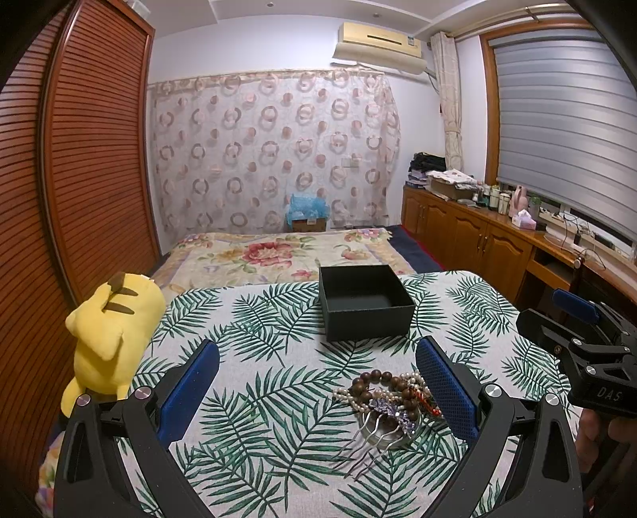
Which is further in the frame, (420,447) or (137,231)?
(137,231)

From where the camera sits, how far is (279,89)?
168.0 cm

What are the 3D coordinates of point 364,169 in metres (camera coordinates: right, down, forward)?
(0.436, -0.950, 2.114)

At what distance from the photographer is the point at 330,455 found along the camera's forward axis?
0.194 m

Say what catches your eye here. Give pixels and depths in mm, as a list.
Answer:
- yellow plush toy (113, 339): 392 mm
- purple flower hair comb (382, 422): 224 mm

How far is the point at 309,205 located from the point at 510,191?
1765 millimetres

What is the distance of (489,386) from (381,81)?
2.530 meters

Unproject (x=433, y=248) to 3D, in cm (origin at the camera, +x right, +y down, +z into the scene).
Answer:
(97.9, -19.5, 191.2)

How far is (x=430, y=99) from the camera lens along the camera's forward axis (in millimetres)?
1857

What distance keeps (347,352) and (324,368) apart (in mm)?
44

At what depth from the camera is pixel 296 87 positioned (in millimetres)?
1690

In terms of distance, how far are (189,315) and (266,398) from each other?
223 mm

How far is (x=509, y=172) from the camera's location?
1392 mm

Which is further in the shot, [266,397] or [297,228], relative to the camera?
[297,228]

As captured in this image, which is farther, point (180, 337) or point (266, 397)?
point (180, 337)

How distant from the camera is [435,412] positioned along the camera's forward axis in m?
0.220

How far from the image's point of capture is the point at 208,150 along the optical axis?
1792 mm

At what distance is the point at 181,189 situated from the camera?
1885 millimetres
